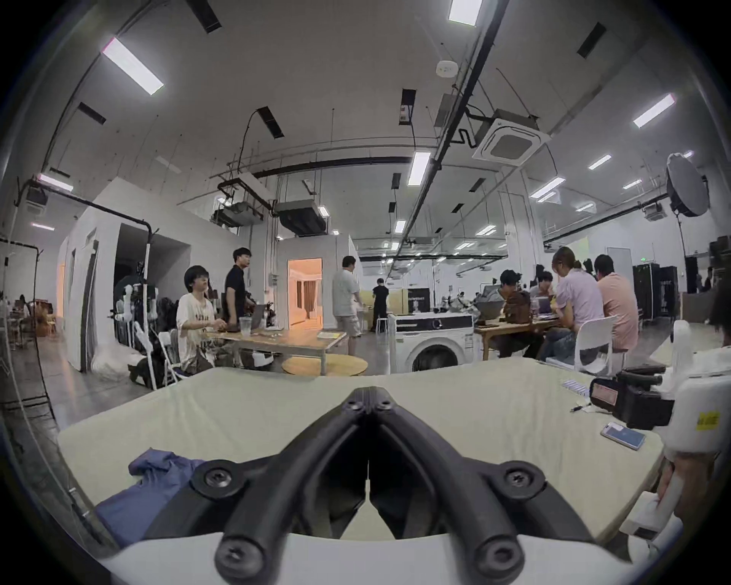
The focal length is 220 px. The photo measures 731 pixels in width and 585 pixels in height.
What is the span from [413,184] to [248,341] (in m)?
4.320

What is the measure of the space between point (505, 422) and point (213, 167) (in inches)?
308.75

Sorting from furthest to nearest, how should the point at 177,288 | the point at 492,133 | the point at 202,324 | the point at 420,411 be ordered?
the point at 177,288, the point at 492,133, the point at 202,324, the point at 420,411

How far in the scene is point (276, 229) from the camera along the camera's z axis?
6.317 m

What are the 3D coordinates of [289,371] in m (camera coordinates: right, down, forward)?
(-0.613, 0.629, 1.607)

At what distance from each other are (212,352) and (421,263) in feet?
26.410

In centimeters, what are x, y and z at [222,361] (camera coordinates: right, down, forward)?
(-109.7, 52.2, 138.4)

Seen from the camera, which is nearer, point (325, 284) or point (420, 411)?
point (420, 411)

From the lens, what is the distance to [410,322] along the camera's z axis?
146.8 centimetres

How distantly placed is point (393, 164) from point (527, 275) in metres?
5.384

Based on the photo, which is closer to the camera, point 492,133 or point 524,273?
point 492,133

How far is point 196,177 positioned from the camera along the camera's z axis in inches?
190.95

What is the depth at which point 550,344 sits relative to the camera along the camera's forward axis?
132.2cm

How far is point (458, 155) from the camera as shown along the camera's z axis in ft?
17.135

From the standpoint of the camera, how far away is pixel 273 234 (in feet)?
20.046

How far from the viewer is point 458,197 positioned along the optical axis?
780.3 centimetres

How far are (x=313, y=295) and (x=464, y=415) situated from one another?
6.286 metres

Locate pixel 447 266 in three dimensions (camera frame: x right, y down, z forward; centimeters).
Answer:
(326.8, -105.8, 821.7)

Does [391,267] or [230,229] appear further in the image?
[391,267]

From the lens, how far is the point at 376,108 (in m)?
3.730

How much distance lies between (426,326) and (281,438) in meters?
1.174

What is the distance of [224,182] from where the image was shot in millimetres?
3698

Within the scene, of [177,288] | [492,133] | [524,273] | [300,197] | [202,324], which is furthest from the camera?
[300,197]
